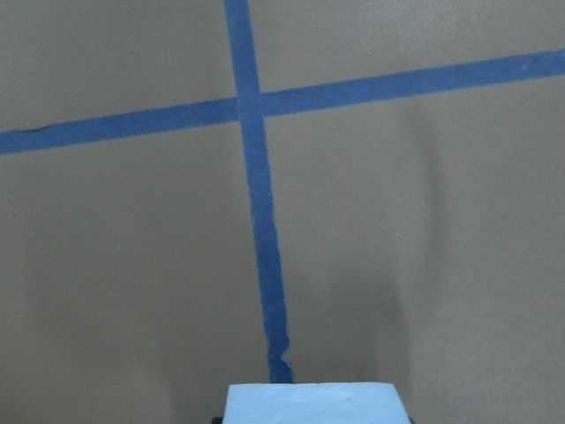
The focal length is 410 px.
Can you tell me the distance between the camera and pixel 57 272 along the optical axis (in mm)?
179

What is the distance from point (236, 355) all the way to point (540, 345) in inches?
4.80

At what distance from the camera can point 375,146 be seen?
0.543ft

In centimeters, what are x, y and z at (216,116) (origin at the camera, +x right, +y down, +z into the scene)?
(-2.7, -4.1, 17.1)

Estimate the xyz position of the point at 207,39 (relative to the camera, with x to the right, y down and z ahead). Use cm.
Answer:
(-3.2, -7.3, 17.1)

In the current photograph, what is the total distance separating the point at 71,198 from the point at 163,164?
44 mm

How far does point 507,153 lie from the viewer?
161 mm

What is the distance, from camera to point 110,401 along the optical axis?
0.583ft

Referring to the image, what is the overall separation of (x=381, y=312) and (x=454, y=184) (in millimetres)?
59

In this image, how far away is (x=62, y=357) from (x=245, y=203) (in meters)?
0.106

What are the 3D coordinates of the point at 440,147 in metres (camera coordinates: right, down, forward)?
(0.063, -0.026, 0.163)

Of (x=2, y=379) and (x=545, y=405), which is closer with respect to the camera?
(x=545, y=405)

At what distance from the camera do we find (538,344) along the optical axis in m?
0.161

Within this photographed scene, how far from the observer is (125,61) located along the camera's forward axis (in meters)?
0.174

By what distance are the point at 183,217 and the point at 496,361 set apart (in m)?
0.140

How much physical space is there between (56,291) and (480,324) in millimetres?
179

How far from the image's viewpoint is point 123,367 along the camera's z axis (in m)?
0.177

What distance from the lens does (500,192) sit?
161 mm

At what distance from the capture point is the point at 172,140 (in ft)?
0.568
